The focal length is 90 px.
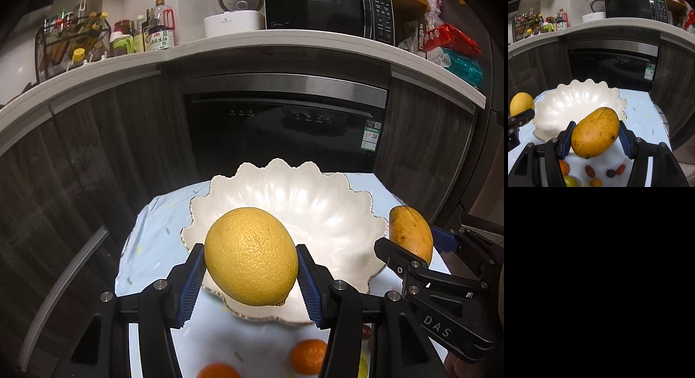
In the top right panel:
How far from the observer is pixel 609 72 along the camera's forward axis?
50.8cm

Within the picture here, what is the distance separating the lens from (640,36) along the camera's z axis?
313mm

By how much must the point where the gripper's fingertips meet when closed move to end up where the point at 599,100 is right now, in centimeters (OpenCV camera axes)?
(-0.1, -1.7, 19.8)

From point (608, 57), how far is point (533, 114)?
0.45m

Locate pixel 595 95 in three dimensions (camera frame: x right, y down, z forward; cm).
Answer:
(-2.2, 0.8, 33.8)

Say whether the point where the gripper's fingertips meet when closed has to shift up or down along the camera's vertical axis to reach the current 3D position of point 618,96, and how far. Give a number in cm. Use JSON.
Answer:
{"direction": "up", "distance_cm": 3.4}

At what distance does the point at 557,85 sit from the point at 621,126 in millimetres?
679

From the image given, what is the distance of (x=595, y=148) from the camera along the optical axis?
0.248 ft

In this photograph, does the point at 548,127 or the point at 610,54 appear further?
the point at 610,54

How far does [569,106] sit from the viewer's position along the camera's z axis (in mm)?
316

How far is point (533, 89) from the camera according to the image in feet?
1.55

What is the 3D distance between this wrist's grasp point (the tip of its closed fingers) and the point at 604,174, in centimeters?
13.9

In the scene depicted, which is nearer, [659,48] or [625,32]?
[659,48]

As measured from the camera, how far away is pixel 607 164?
15.8 centimetres

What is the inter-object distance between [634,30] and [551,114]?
490 mm

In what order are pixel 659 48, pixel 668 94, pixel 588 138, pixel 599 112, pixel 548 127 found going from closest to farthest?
pixel 588 138 → pixel 599 112 → pixel 548 127 → pixel 659 48 → pixel 668 94

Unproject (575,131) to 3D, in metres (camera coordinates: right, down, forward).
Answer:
(-0.029, 0.042, 0.088)

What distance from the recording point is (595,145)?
3.00 inches

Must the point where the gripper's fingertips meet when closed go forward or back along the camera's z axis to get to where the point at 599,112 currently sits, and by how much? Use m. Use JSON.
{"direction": "back", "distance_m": 0.019}

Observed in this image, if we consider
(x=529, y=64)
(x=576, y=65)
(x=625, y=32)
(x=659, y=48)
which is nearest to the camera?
(x=659, y=48)

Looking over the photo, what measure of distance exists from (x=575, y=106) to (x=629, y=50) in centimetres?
35.4

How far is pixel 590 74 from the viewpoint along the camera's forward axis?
59.8 centimetres

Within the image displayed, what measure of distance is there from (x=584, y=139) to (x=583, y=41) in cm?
55.5

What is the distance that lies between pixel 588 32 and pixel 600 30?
82 mm

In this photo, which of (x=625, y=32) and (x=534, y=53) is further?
(x=534, y=53)

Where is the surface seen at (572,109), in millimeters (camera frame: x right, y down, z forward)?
(-106, 59, 306)

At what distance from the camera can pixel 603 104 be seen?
1.025 feet
